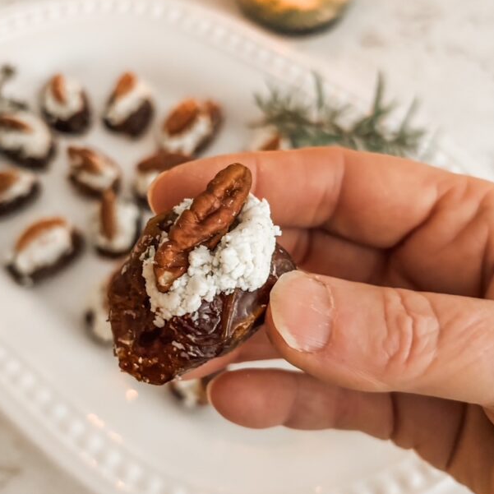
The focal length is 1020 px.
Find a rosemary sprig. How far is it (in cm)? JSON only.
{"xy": [340, 122], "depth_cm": 35.1}
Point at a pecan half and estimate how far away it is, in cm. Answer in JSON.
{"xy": [202, 222], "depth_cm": 21.6}
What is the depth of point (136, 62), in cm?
38.4
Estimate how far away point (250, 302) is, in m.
0.226
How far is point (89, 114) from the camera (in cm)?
37.3
